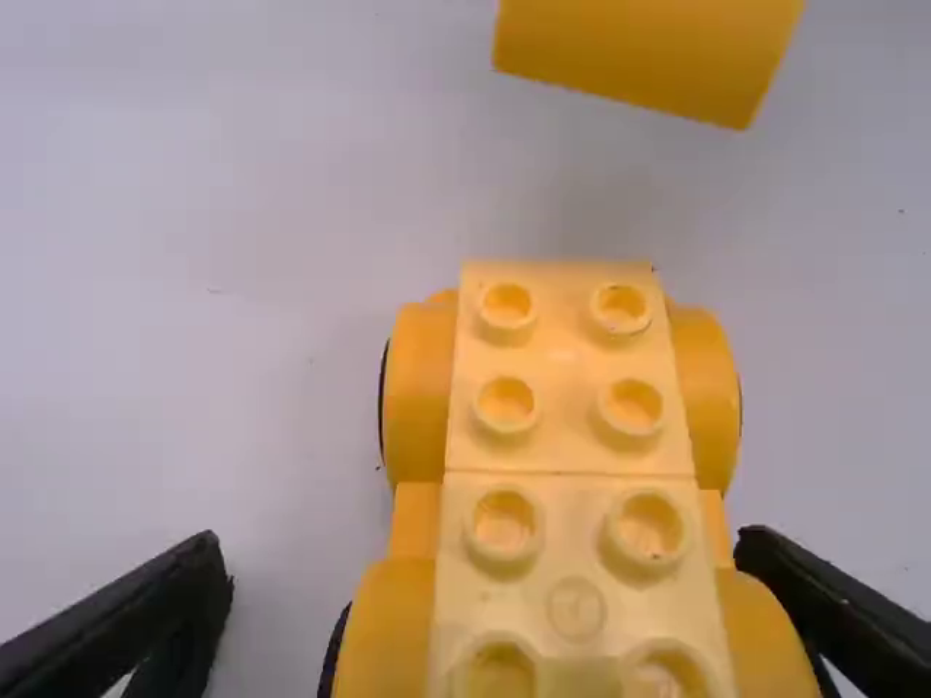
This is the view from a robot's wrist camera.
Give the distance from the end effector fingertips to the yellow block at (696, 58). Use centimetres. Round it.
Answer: 8 centimetres away.
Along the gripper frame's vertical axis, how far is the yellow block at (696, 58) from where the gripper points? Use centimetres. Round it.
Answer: Shift 7 centimetres up.
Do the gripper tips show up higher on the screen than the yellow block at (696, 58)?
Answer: No.
